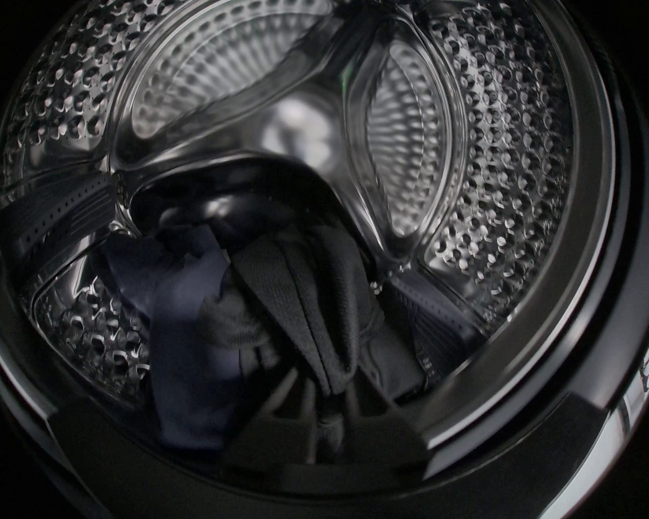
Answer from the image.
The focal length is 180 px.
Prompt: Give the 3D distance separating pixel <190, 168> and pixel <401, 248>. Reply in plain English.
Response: Pixel <190, 168> and pixel <401, 248> are 315 millimeters apart.

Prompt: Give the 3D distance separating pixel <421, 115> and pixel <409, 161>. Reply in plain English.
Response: Pixel <421, 115> and pixel <409, 161> are 69 millimeters apart.

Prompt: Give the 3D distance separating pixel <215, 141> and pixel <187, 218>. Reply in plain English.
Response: Pixel <215, 141> and pixel <187, 218> are 101 millimeters apart.

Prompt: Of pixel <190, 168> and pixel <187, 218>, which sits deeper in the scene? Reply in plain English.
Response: Of pixel <190, 168> and pixel <187, 218>, the camera is farther from pixel <187, 218>.

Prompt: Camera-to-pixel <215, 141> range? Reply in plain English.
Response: Pixel <215, 141> appears at a camera distance of 139 millimeters.

